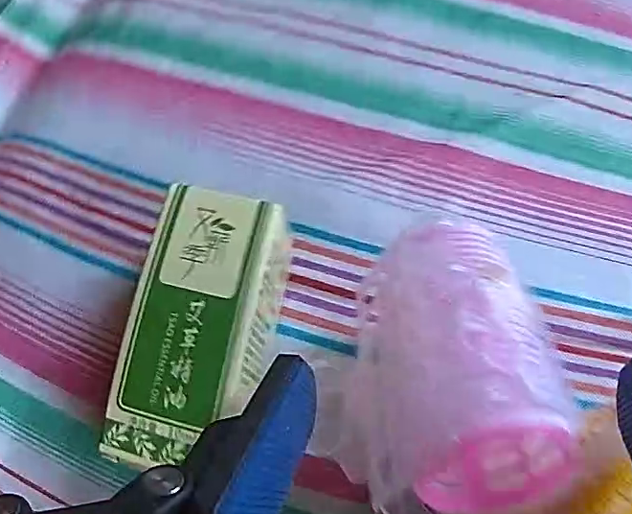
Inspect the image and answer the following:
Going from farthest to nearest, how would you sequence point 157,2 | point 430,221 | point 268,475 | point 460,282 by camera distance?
1. point 157,2
2. point 430,221
3. point 460,282
4. point 268,475

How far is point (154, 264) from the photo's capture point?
14.5 cm

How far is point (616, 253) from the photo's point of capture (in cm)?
16.3

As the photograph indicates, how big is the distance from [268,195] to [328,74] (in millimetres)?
49

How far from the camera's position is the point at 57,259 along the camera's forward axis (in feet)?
0.59

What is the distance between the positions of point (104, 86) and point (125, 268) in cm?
7.3

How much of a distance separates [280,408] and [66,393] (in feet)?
0.32

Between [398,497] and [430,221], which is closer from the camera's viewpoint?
[398,497]

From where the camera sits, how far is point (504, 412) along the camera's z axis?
0.10 m

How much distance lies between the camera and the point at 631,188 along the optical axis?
170 millimetres

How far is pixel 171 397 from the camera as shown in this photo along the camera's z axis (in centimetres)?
13.3

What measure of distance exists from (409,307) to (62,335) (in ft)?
0.37

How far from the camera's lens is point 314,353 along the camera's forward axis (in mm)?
164

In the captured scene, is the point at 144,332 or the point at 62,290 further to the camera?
the point at 62,290

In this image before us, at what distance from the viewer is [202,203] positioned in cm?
14.9

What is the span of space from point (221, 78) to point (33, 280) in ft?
0.31

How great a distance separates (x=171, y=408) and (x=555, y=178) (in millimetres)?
132

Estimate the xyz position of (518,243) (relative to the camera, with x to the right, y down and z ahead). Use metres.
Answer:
(0.060, -0.004, 0.168)

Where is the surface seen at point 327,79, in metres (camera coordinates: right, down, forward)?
(0.002, -0.060, 0.196)

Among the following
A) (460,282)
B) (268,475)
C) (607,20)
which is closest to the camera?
(268,475)

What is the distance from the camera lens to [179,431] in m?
0.13

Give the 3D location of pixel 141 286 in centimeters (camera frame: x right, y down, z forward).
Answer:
(-4.4, 0.8, 14.3)

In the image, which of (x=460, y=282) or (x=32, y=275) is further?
(x=32, y=275)
